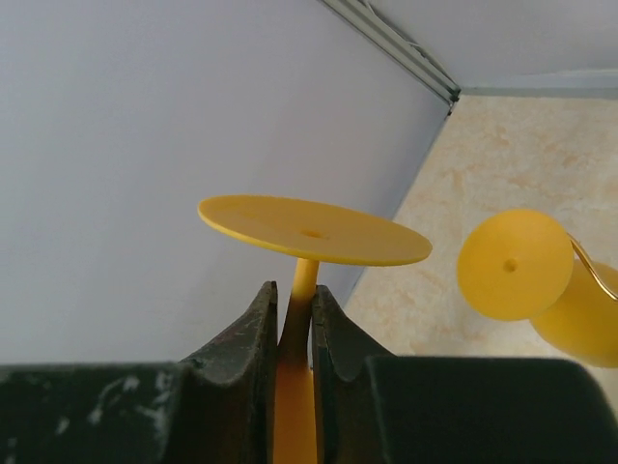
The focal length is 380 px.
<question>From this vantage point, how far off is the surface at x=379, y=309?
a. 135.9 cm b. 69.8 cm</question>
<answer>b</answer>
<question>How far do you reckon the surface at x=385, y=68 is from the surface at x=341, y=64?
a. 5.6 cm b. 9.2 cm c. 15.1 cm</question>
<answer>b</answer>
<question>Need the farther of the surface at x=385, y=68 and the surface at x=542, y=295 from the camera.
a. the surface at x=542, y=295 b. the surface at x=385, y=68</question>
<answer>b</answer>
